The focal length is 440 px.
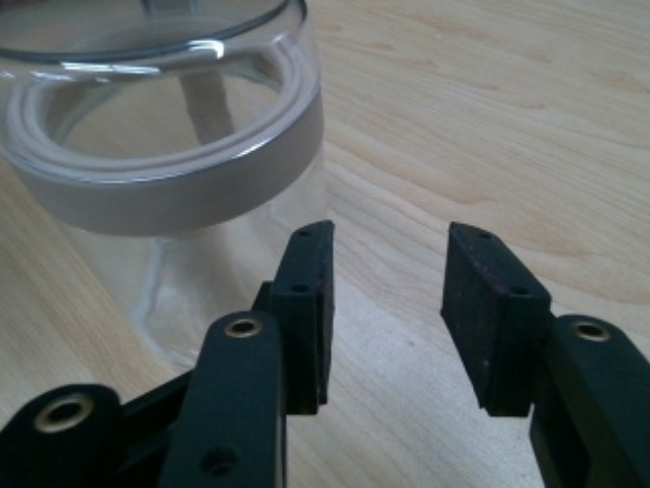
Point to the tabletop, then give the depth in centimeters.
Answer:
(553, 131), 24.5 centimeters

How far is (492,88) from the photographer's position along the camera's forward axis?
277 mm

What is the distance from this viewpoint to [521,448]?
0.137m

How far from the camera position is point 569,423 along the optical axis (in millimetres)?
62

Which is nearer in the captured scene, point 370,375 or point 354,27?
point 370,375

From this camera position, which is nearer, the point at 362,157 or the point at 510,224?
the point at 510,224

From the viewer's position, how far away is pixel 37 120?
10.8 cm

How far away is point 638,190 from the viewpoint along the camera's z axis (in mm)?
210

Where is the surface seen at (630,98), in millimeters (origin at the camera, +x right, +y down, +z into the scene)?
(193, -92, 264)

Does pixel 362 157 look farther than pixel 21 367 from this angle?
Yes

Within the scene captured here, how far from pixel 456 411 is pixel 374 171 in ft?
0.415

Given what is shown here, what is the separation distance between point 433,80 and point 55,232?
0.233 m

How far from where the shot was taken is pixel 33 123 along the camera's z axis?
10.6 centimetres

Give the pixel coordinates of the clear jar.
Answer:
(153, 131)

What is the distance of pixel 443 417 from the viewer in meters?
0.145

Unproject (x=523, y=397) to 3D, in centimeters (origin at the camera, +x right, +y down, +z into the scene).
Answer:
(3.6, 2.8, 7.7)

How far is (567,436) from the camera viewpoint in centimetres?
6.3

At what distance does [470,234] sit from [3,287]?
19.3 cm

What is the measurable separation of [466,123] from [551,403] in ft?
0.704
